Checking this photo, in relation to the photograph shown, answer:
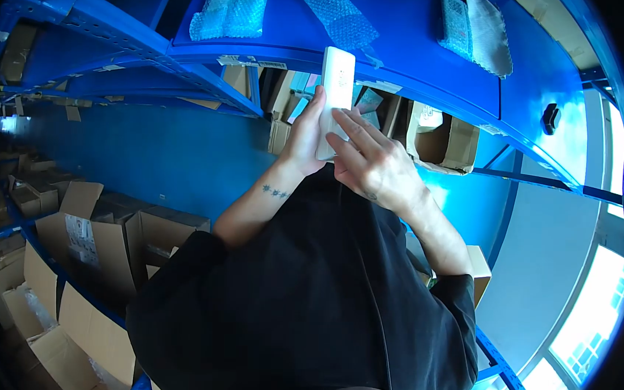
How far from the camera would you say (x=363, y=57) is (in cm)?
30.5

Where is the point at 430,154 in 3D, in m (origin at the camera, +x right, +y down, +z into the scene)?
(0.730, -0.242, 1.235)

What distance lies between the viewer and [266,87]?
1.196 metres

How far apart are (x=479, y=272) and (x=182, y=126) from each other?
6.305 ft

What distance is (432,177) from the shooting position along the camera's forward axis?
1.393 m

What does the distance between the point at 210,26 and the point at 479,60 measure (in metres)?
0.508

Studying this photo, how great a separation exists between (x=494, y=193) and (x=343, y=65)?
1.918 metres

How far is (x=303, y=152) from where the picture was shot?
0.910ft

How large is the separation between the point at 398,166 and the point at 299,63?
0.809 feet

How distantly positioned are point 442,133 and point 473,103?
3.201 ft

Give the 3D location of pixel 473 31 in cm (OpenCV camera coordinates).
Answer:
(32.7, -31.2, 26.5)

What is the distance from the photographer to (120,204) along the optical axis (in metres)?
1.082

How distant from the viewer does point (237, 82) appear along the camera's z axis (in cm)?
92.5

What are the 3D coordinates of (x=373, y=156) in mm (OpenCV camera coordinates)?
(67, -42, 237)

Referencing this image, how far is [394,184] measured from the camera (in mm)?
242

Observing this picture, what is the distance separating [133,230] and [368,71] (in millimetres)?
1619

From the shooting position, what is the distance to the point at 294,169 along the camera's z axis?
11.72 inches

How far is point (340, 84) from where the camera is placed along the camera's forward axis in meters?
0.276
